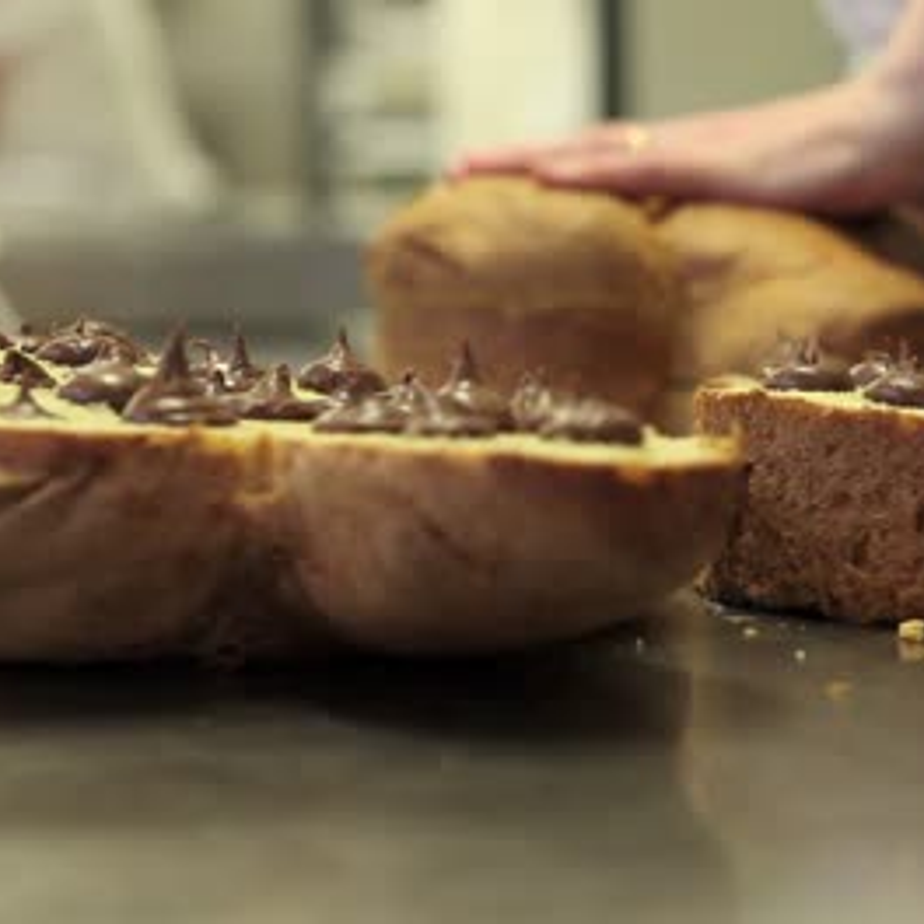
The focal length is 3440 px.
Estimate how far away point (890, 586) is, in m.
0.971
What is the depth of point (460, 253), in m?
1.299
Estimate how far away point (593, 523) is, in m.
0.841
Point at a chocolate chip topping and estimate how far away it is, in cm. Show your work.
Pixel: (176, 393)
Endpoints: (152, 379), (232, 425)
Size in pixels = √((232 - 152)² + (425 - 379)²) = 92 px
Actual size ≈ 2.4 cm
Distance = focal length × actual size / size in pixels = 3440 × 2.4 / 92 = 89.7 cm
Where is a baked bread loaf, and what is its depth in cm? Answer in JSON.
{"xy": [649, 285], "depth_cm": 129.5}
